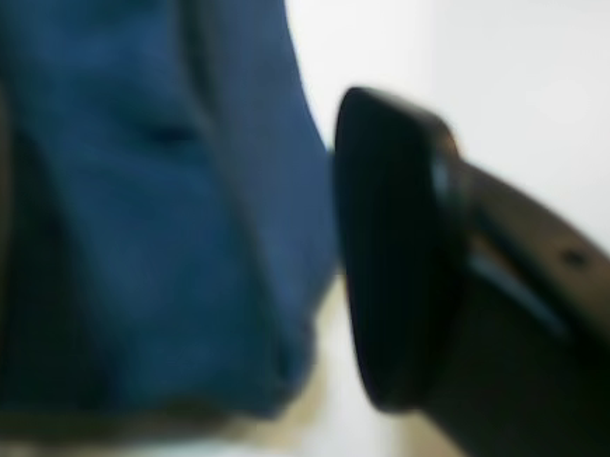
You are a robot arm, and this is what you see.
How long would a straight line from point column 274, row 220 to point column 488, row 159 be in inches?
2.5 inches

Please give distance of point column 61, row 2 from point column 154, row 39. [inches]
0.7 inches

Checking: how far is point column 61, row 2 from my camera right now in inches?
4.8 inches

Does point column 488, row 159 or point column 274, row 220 sit farther from the camera?
point column 488, row 159

Distance of point column 560, row 149 from camera < 6 inches? Reply YES or NO.
NO

Point column 227, row 138 and point column 320, row 25: how much farther off is the second one in inches?
1.3 inches

Depth estimate for point column 154, row 39, please. [inches]
4.8 inches

